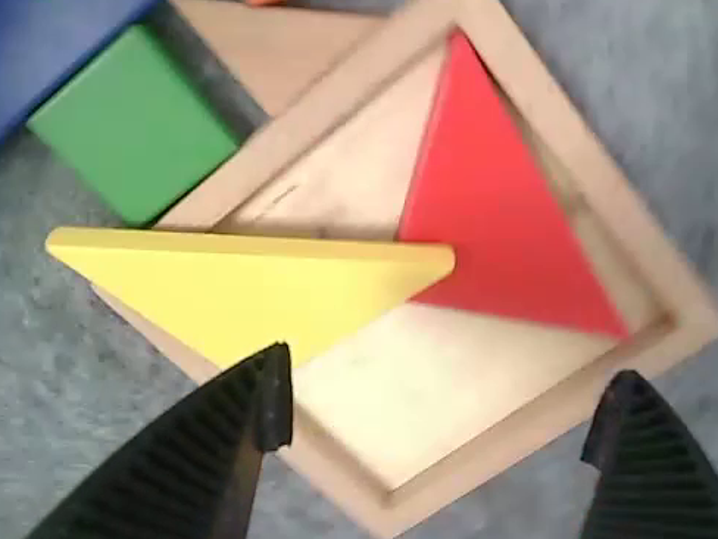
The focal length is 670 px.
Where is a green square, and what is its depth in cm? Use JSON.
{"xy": [136, 122], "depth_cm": 16.5}
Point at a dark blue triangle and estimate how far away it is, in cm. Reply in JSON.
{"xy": [12, 27], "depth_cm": 15.7}
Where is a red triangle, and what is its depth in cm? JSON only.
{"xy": [496, 203], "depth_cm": 17.6}
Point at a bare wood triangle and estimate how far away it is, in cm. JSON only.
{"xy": [262, 49], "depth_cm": 16.4}
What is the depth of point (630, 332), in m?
0.196
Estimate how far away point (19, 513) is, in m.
0.222
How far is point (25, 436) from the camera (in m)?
0.210
